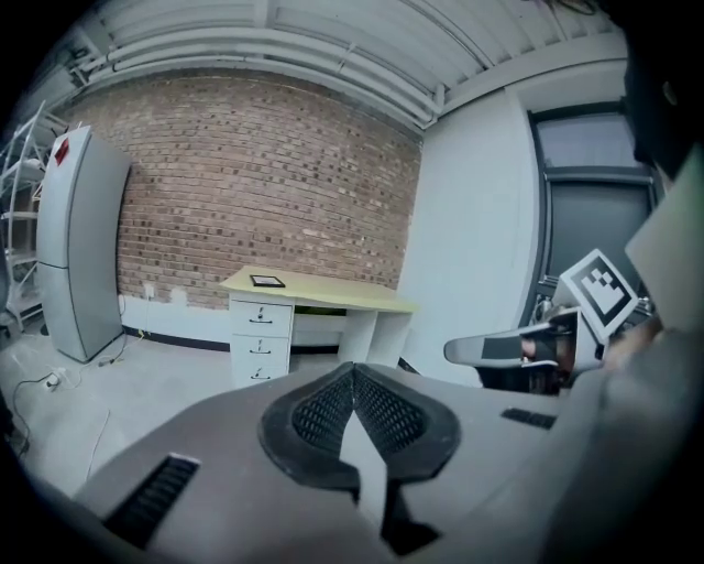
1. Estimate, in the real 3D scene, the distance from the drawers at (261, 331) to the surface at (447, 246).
1479 mm
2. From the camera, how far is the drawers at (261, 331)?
776 mm
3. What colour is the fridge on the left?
Light grey
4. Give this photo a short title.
Gripper view of a brick-walled room
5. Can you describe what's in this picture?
A wide-angle view past a gripper shows a room with a brick wall, a desk with drawers, a tall fridge on the left and a black-and-white square marker on a device at the right.
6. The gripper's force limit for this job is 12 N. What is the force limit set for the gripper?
12 N
